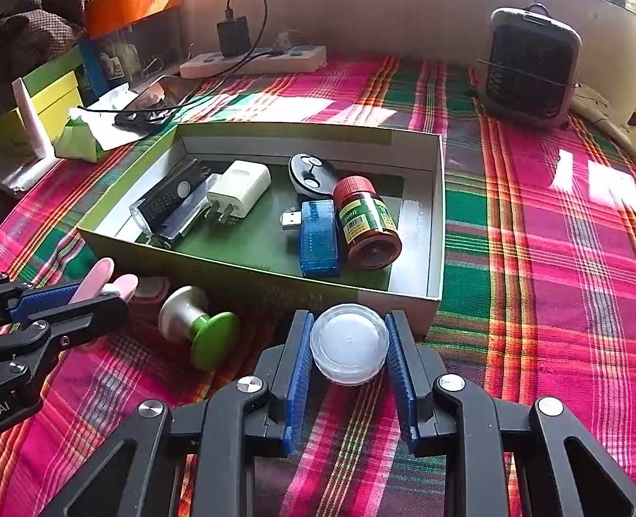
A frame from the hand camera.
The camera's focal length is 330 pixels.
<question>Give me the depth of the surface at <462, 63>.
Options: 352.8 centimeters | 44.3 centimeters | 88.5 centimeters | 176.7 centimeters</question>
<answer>44.3 centimeters</answer>
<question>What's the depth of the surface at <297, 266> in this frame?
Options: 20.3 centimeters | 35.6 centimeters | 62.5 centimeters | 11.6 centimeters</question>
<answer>20.3 centimeters</answer>
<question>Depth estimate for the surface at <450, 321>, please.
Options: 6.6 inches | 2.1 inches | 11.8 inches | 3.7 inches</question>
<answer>6.6 inches</answer>
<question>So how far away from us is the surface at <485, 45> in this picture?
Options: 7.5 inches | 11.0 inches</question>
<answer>11.0 inches</answer>
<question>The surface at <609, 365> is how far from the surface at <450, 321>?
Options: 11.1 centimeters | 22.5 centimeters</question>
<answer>11.1 centimeters</answer>
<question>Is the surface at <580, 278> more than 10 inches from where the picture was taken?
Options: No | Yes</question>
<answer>No</answer>
